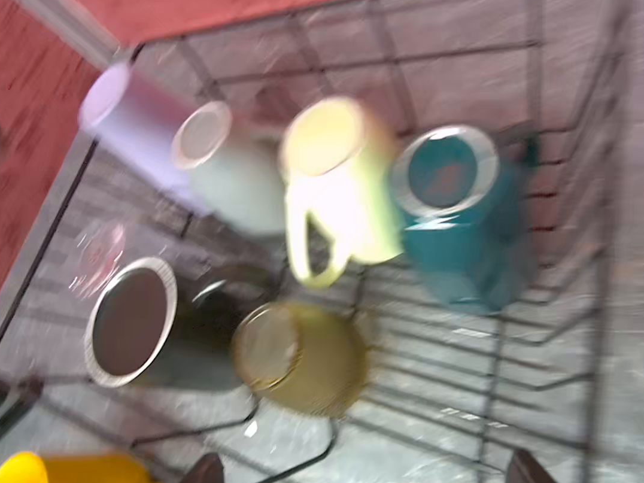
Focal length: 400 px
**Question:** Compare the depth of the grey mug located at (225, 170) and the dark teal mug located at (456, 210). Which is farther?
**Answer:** grey mug

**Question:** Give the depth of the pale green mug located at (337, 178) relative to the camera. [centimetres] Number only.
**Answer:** 24.1

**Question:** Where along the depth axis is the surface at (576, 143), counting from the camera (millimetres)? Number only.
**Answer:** 302

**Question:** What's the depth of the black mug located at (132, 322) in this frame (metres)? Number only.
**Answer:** 0.284

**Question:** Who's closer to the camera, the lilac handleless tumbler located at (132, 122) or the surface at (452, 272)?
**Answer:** surface at (452, 272)

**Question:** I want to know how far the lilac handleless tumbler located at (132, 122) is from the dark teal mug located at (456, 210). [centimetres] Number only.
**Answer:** 28.5

